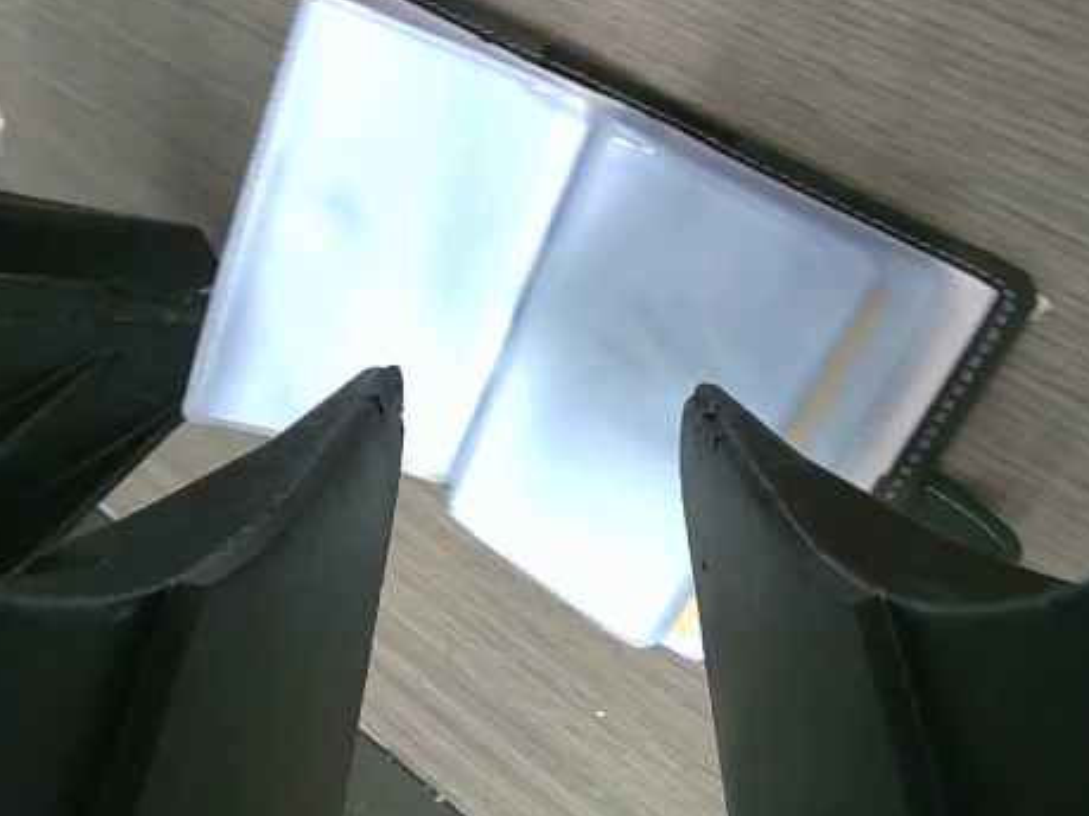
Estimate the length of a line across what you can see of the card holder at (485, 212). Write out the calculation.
True size ≈ 14.1 cm
Opposite edges: (249, 172), (913, 500)
Size in the image = √((913 - 249)² + (500 - 172)²) = 741 px
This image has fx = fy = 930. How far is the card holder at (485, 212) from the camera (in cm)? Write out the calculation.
Depth = focal length × true size / size in the image = 930 × 14.1 / 741 = 17.7 cm
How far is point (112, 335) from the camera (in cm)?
18.2
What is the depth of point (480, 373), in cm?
20.1
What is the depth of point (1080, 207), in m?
0.151
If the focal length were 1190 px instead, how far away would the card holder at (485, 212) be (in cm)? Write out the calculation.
Depth = focal length × true size / size in the image = 1190 × 14.1 / 741 = 22.6 cm
